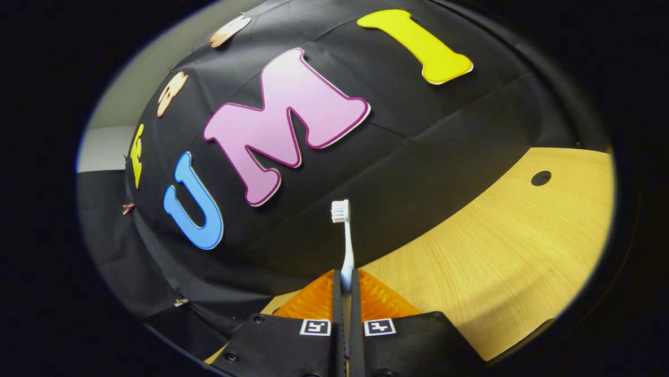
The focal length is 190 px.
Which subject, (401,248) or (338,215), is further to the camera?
(401,248)

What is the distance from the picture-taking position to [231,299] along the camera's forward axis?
21.41 inches

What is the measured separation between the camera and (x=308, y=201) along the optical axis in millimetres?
399

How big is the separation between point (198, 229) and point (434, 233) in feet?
2.29

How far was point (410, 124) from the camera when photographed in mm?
316

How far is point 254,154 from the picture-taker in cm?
37.7

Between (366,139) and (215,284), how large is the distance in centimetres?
77.3

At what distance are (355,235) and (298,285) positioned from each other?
321 millimetres

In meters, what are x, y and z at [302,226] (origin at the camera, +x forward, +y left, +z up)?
(0.426, 0.078, -0.105)

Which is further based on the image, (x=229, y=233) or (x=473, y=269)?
(x=229, y=233)

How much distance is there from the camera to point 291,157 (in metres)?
0.37

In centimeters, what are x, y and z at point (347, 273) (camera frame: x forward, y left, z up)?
(12.9, -1.0, -7.6)

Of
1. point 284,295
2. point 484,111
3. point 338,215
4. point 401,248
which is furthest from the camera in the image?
point 284,295

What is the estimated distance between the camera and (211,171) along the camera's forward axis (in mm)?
408

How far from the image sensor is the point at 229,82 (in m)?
0.35

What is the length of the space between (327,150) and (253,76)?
300mm

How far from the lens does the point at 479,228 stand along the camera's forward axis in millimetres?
263

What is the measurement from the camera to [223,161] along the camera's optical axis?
39.5 centimetres

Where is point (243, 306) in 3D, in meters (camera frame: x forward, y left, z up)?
(0.562, 0.417, -0.587)

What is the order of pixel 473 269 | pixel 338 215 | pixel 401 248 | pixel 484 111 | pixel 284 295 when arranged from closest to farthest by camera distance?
1. pixel 338 215
2. pixel 473 269
3. pixel 484 111
4. pixel 401 248
5. pixel 284 295

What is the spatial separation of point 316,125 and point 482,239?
1.330 ft

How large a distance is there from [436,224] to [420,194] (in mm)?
108
